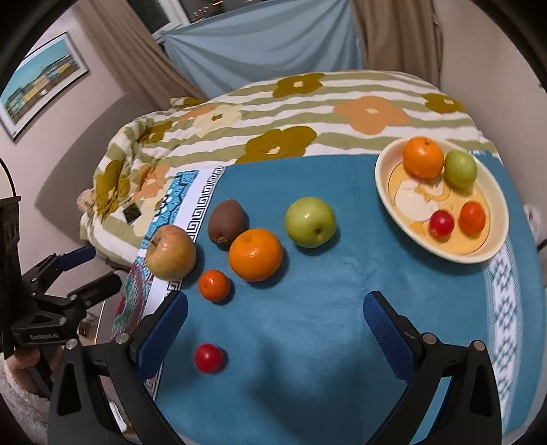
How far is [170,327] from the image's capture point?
0.275 feet

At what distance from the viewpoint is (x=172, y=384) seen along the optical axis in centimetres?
19.1

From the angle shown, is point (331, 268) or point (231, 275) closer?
point (331, 268)

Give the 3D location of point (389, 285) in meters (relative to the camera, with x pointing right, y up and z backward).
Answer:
(0.119, -0.053, -0.188)

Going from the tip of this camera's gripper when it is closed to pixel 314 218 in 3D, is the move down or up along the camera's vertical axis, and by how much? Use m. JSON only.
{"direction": "up", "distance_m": 0.052}

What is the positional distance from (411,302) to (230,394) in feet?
0.693

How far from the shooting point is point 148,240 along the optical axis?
0.331 metres

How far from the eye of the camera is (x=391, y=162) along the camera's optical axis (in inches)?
9.54

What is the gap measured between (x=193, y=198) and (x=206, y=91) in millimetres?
1468

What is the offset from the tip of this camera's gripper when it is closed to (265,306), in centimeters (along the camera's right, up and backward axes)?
(-1.0, -4.1, -8.9)

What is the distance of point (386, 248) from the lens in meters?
0.208

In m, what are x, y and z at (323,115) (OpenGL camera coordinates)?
(0.185, 0.440, -0.674)

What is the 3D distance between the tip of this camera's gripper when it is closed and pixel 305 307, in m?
0.091

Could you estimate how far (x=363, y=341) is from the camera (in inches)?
6.68

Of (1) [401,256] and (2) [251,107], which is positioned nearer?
(1) [401,256]

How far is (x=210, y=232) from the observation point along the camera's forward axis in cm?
25.8

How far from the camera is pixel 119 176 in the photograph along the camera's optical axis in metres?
0.794

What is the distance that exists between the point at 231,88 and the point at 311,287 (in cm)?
161.0

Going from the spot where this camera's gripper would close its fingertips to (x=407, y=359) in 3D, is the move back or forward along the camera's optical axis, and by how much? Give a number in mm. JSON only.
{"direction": "back", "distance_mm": 71}

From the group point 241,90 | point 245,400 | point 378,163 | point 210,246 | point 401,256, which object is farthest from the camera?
point 241,90

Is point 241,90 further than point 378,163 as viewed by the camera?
Yes

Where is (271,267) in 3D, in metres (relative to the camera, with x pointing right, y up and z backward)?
(-0.002, -0.033, -0.209)

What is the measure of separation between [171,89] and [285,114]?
117.7cm

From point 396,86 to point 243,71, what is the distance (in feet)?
3.422

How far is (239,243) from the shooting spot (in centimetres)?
21.6

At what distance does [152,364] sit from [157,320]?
0.020 metres

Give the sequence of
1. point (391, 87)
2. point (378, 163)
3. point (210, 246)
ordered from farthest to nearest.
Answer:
point (391, 87) → point (210, 246) → point (378, 163)
